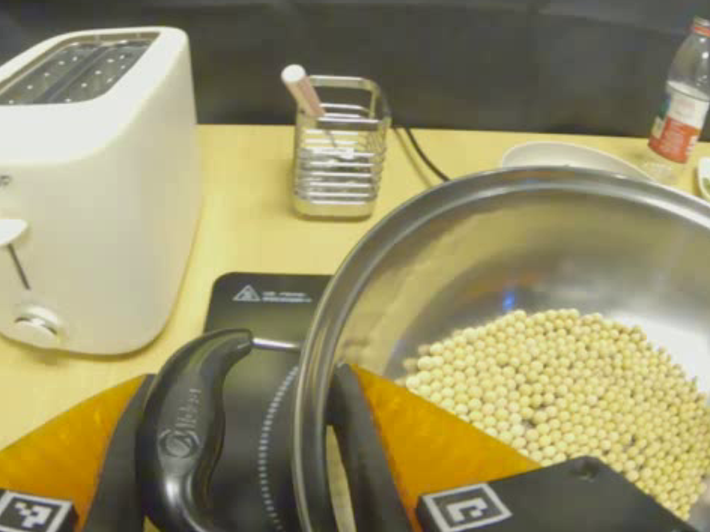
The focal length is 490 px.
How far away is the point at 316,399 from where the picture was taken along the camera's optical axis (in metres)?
0.132

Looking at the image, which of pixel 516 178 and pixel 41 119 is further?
pixel 516 178

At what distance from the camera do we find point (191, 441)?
10.9 cm

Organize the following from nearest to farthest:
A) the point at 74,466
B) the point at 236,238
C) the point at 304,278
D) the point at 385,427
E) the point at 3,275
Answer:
the point at 74,466 < the point at 385,427 < the point at 3,275 < the point at 304,278 < the point at 236,238

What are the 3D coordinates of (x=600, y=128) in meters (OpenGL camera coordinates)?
(0.395, 0.211, -0.653)

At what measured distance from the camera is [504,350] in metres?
0.231

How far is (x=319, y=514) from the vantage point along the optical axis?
0.101m

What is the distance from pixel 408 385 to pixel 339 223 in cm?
25.1

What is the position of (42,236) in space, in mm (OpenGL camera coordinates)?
(-148, 10, -195)

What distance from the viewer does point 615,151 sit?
60.5cm

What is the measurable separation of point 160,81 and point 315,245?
0.682ft

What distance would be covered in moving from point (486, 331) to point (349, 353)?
0.091 metres

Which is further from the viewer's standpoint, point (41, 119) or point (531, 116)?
point (531, 116)

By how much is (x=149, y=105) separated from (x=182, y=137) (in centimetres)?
9.5

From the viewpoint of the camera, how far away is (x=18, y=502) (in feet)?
0.207

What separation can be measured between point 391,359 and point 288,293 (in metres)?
0.095

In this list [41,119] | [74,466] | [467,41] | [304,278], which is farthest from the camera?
[467,41]

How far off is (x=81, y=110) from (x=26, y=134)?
33mm

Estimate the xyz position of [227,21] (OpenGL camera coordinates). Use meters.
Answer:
(-0.133, 0.307, -0.456)

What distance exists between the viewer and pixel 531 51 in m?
0.549

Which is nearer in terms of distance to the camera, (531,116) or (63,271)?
(63,271)

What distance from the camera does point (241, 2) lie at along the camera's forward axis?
44.2cm

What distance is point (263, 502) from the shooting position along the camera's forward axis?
18.2 centimetres
